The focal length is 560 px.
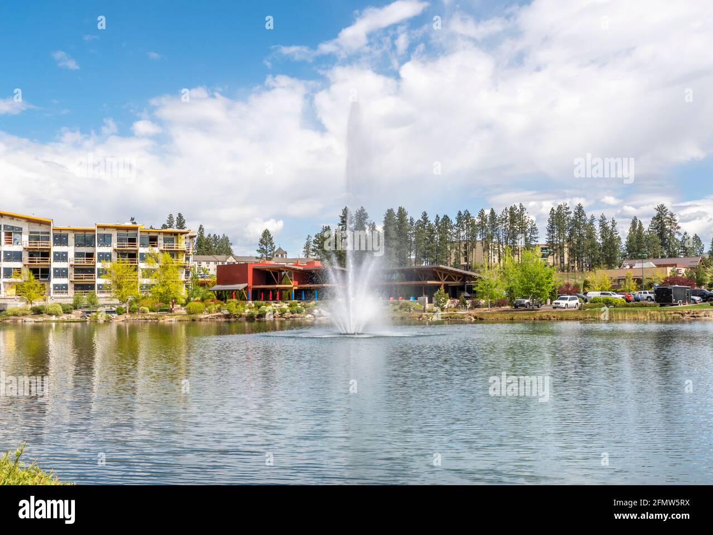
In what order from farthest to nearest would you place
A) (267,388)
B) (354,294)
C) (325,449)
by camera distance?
1. (354,294)
2. (267,388)
3. (325,449)

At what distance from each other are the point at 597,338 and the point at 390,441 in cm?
3662

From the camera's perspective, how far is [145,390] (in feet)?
83.0

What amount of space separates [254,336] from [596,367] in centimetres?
3587

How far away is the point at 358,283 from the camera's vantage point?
184 feet

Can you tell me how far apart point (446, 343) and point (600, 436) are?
93.4 feet

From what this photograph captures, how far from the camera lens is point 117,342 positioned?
49932 mm

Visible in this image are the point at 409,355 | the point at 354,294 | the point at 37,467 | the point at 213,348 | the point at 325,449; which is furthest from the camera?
the point at 354,294

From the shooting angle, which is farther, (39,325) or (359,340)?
(39,325)

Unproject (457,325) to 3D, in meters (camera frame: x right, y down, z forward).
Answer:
(12.65, 7.30, 70.18)

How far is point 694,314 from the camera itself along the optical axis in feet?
235

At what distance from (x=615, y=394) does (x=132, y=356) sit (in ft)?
99.7

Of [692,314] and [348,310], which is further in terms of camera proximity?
[692,314]

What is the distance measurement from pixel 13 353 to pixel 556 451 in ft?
132

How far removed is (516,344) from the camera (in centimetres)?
4403

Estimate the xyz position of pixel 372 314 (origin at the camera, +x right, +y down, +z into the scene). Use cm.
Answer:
(220, 658, 7838)

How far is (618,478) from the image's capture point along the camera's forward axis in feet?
43.3

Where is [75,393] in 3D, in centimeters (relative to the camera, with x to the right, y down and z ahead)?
(-1241, 557, 2454)

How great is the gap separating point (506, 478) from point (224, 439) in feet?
27.8

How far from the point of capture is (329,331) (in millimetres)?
60454

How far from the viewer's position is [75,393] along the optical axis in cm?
2455

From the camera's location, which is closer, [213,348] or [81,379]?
[81,379]

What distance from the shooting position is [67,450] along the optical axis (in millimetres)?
15922
